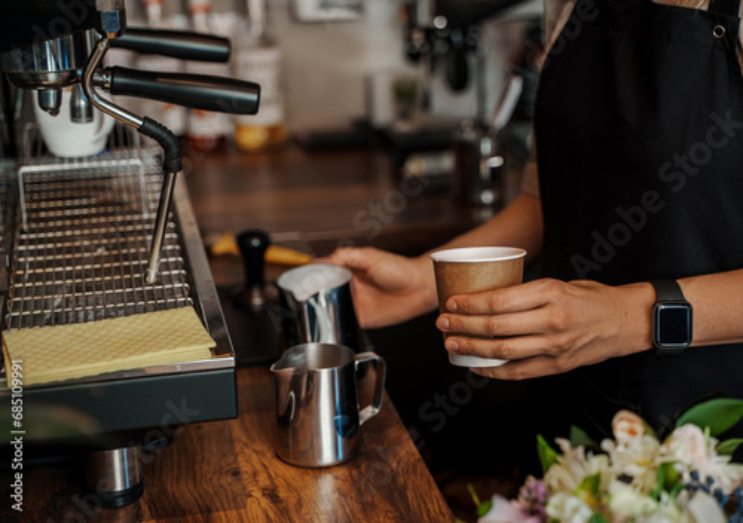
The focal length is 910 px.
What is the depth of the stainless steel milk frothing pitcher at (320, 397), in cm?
101.4
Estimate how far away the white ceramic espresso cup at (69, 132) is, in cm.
124.6
